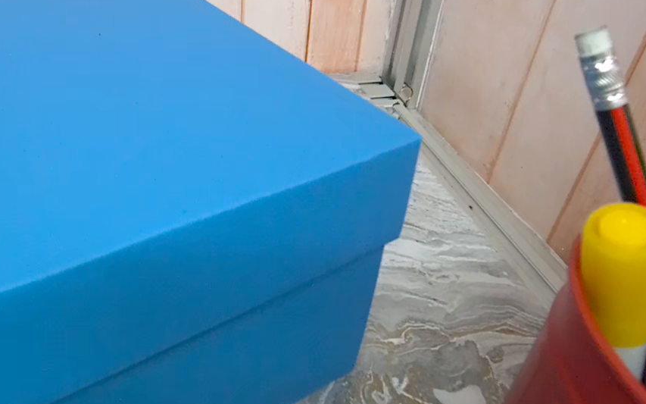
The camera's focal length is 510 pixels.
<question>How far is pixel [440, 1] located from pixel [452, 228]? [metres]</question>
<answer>0.24 metres</answer>
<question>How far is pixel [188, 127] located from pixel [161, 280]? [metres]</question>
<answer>0.05 metres</answer>
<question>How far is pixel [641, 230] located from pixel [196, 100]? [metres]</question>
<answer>0.13 metres</answer>
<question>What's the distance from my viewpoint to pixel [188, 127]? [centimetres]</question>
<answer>16 centimetres</answer>
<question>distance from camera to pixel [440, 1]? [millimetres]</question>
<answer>494 millimetres</answer>
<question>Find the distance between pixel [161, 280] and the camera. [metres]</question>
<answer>0.13 metres</answer>
